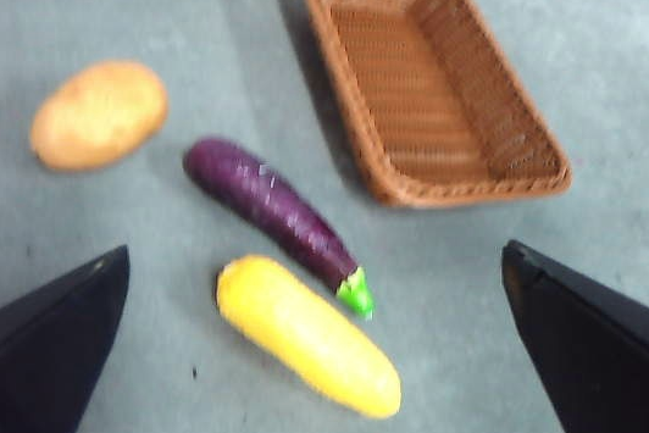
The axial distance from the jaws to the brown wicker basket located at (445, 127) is 39.7 cm.
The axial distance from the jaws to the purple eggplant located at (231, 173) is 23.3 cm.
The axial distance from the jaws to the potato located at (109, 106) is 22.4 cm.
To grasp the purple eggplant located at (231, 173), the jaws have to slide left.
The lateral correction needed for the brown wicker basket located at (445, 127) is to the right.
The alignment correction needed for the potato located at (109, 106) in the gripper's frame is 13.2 cm to the left and 2.6 cm down.
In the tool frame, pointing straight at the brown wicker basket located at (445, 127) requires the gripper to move down.
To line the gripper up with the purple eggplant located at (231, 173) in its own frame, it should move 5.9 cm to the left and 7.6 cm down.
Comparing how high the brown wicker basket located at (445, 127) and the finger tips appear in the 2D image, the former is higher.
